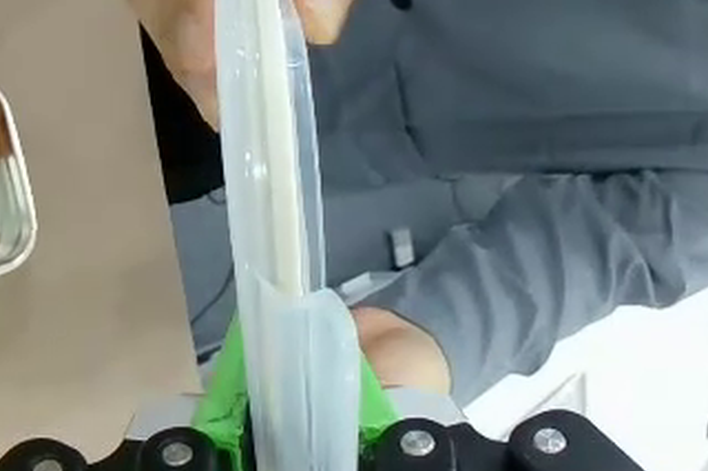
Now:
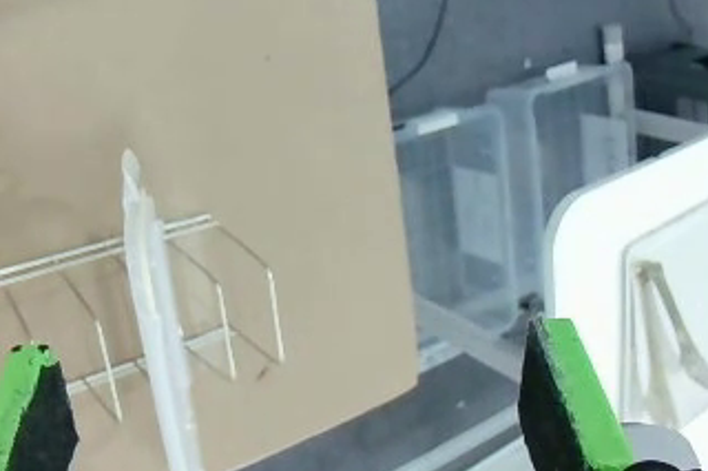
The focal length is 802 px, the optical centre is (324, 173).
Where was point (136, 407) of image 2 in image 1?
out of view
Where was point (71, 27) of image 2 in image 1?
out of view
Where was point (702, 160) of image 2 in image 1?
[496, 411]
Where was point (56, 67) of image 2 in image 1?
out of view
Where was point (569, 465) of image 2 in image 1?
on the gripper
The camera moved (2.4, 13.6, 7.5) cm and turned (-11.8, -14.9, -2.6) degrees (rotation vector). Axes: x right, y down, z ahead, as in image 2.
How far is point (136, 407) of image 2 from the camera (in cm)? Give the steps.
Match in image 1: out of view, so can't triangulate
Depth by eye ≈ 53.9 cm
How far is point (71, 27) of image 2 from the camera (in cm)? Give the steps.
Match in image 1: out of view, so can't triangulate
Depth by eye ≈ 48.0 cm
